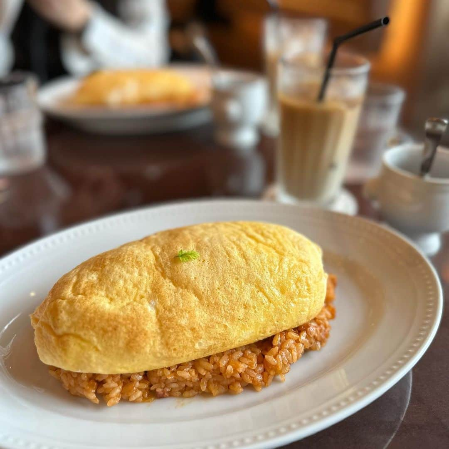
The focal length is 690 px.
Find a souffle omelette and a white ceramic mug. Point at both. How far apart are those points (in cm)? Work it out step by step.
Souffle omelette: at (186, 313), depth ≈ 47.3 cm
White ceramic mug: at (237, 106), depth ≈ 79.0 cm
Gap across the image ≈ 20.1 cm
Depth gap = 79.0 - 47.3 = 31.7 cm
Total distance = √(gap across the image² + depth gap²) = √(20.1² + 31.7²) = 37.5 cm
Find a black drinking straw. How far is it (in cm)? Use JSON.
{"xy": [343, 40], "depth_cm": 57.0}
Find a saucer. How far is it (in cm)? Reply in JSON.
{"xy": [335, 205], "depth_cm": 68.2}
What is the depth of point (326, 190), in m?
0.690
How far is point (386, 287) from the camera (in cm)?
53.6
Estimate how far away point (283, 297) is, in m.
0.491
